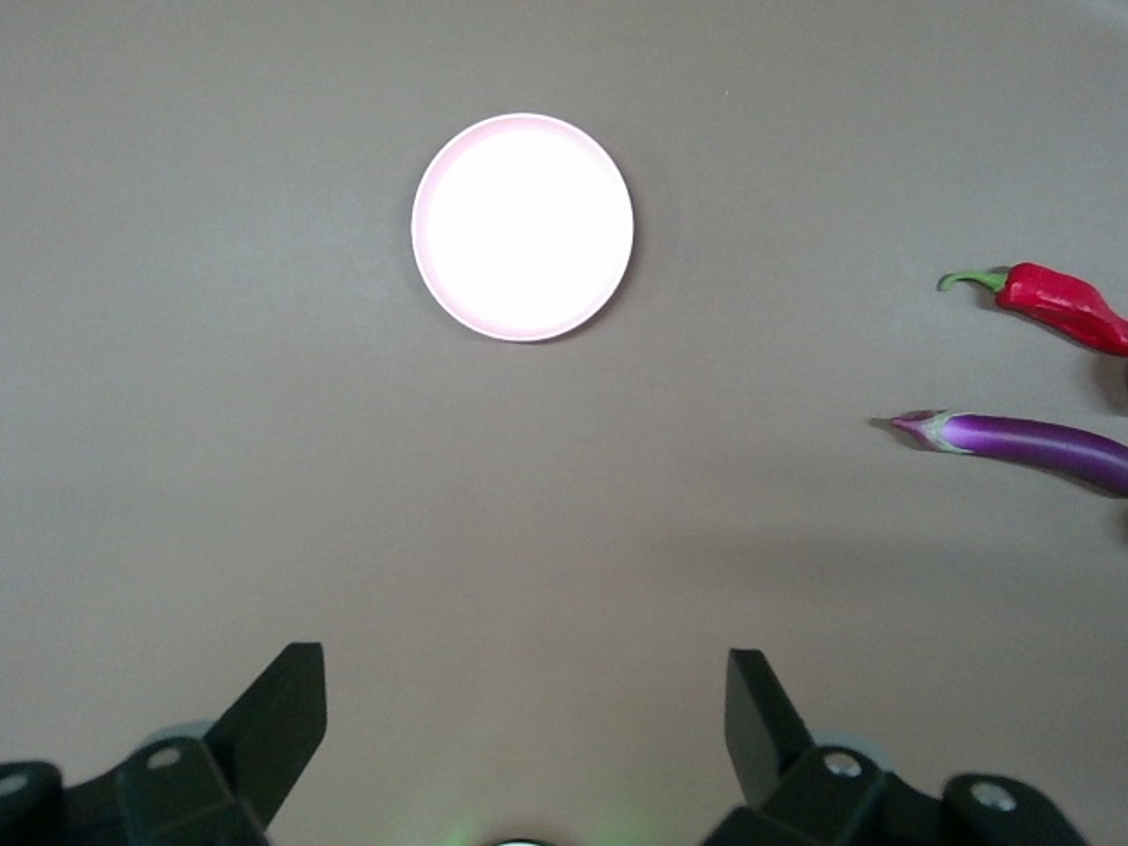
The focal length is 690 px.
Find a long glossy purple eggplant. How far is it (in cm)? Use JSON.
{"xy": [1079, 453], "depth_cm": 60.1}
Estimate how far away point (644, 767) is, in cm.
68.7
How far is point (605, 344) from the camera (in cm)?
64.3
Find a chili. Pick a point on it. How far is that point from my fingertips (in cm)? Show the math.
Where the fingertips would meet: at (526, 688), depth: about 16.4 cm
Chili: at (1051, 298), depth: about 58.8 cm
Ahead = object depth - fingertip depth = 58.8 - 16.4 = 42.4 cm
Right of the fingertips: about 42.9 cm
Down from the fingertips: about -17.7 cm
Total distance = sqrt(ahead^2 + right^2 + down^2) = sqrt(42.4^2 + 42.9^2 + (-17.7)^2) = 62.9 cm
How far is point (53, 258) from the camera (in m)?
0.658
